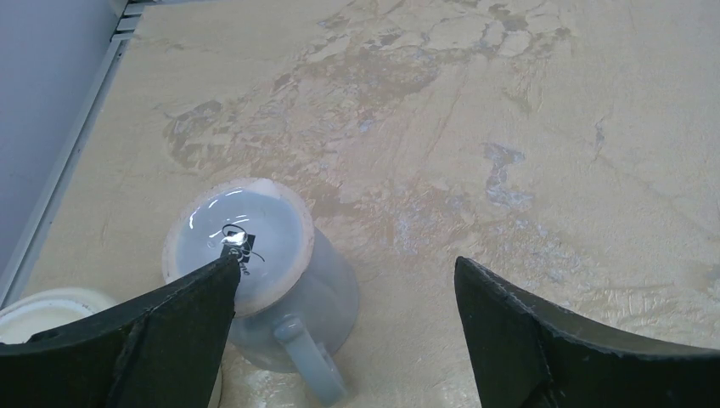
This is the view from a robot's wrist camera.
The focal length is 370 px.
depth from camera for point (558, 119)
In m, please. About 0.298 m.
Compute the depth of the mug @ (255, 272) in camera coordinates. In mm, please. About 154 mm.
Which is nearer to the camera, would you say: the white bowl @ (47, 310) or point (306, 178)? The white bowl @ (47, 310).
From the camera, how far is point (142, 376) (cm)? About 8.3 cm.
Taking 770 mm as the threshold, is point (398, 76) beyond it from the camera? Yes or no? No.
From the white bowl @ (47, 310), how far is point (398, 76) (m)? About 0.295 m.
